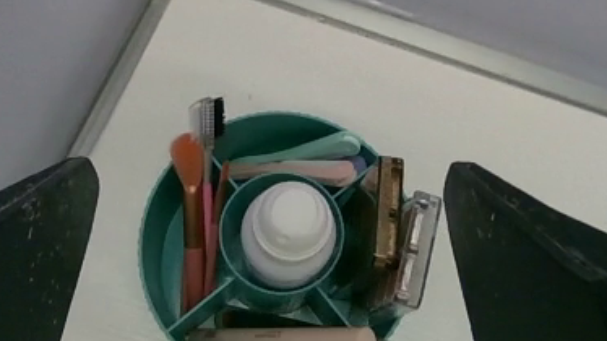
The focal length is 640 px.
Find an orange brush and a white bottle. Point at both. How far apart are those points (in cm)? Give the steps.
Orange brush: at (187, 151), depth: about 34.9 cm
White bottle: at (288, 224), depth: about 27.9 cm
Offset in the image plane: about 6.2 cm
Depth offset = 34.9 - 27.9 = 7.0 cm
Total distance = sqrt(offset in the image plane^2 + depth offset^2) = sqrt(6.2^2 + 7.0^2) = 9.4 cm
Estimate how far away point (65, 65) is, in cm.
44.8
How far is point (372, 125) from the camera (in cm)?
47.1
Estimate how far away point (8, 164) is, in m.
0.42
